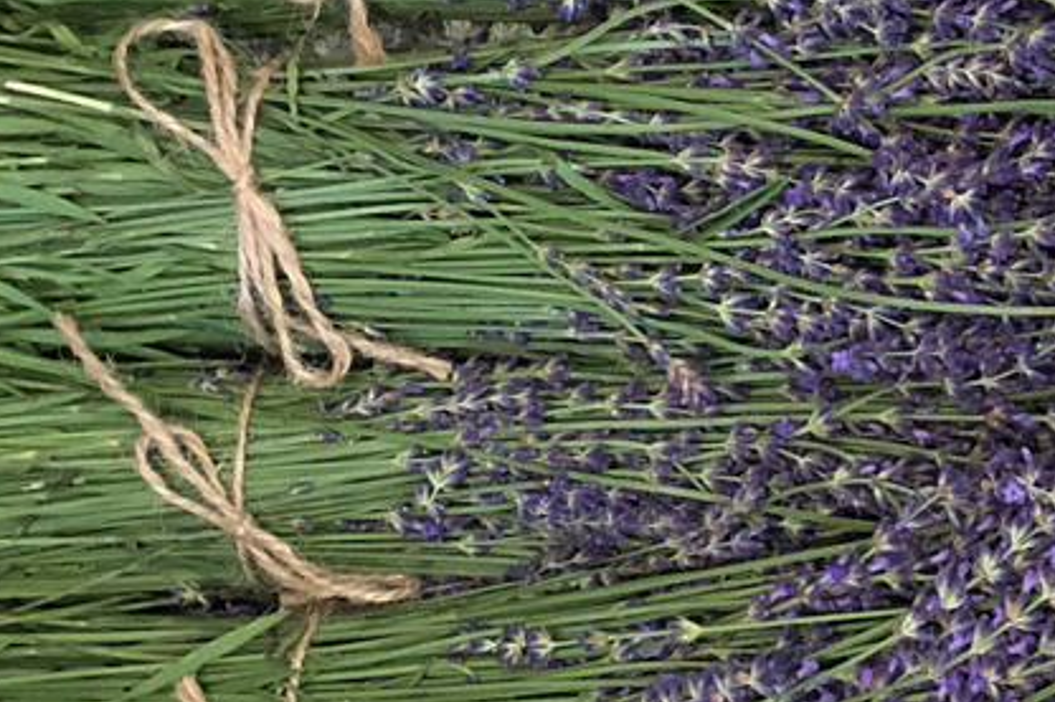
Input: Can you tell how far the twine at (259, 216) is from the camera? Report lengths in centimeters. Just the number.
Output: 59.7
